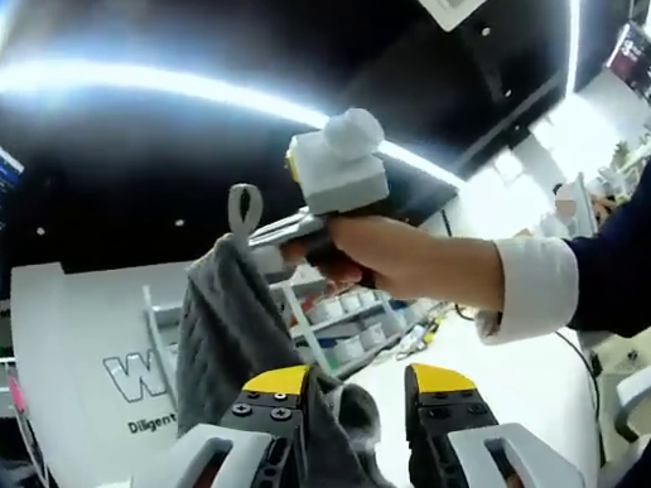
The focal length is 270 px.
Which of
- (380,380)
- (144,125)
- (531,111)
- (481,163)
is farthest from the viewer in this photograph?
(481,163)

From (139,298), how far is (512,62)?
5.760 m

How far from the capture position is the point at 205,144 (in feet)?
6.828

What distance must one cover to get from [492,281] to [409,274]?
0.213ft

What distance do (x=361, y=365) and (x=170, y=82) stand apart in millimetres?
3667

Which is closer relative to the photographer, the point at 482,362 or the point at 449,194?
the point at 482,362

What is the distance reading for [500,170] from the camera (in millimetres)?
4636

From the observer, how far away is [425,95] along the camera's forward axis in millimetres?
2783

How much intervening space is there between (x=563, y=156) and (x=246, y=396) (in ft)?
19.625

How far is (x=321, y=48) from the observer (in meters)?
1.866

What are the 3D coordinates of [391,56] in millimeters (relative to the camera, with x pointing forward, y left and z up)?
(2142, -607, 1896)

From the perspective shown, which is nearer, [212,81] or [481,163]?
[212,81]

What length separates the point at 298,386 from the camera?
0.285ft

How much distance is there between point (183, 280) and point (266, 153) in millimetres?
1764

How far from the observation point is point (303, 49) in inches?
71.78

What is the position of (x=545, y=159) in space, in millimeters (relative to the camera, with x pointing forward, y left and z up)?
(3800, -4339, 1748)

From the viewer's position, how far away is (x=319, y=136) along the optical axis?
19.0 cm

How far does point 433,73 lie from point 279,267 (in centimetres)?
332.0

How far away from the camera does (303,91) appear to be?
7.243ft

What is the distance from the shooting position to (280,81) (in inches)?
79.72

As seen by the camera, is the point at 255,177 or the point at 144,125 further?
the point at 255,177

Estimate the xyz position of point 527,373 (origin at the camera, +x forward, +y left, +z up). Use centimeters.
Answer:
(30.4, -32.4, -21.4)

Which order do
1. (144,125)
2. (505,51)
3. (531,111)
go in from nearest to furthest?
(144,125) → (505,51) → (531,111)
